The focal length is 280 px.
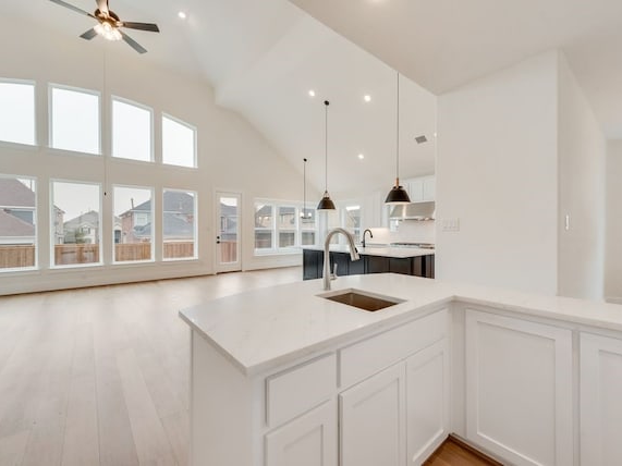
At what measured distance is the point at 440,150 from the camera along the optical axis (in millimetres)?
2678

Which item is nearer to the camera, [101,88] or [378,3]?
[378,3]

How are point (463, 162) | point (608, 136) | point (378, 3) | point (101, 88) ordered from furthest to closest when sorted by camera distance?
1. point (101, 88)
2. point (608, 136)
3. point (463, 162)
4. point (378, 3)

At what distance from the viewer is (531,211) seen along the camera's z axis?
2152 mm

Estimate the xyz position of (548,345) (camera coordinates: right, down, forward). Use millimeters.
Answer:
(992, 471, 1175)

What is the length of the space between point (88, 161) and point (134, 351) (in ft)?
15.2

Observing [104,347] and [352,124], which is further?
[352,124]

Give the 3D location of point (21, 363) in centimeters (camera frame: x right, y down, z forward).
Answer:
(-246, 110, 239)

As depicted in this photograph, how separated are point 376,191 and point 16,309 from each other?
7245 mm

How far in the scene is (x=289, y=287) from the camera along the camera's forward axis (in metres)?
1.62

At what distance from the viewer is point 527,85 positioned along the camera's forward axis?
215 cm

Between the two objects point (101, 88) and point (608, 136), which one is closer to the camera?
point (608, 136)

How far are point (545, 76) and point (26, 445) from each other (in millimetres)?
4010

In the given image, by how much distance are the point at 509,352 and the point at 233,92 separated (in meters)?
6.88

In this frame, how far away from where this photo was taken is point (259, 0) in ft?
14.0

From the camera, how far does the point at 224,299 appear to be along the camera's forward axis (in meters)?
1.37

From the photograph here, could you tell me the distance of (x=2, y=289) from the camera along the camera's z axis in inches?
186

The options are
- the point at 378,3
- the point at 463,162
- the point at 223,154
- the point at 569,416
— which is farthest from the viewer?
the point at 223,154

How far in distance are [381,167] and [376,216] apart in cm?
143

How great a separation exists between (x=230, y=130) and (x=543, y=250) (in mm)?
7017

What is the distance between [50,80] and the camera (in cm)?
511

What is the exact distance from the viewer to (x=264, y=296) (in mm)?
1428

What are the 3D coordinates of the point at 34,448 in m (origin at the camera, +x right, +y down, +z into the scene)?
(-1.47, 1.14, 1.50)
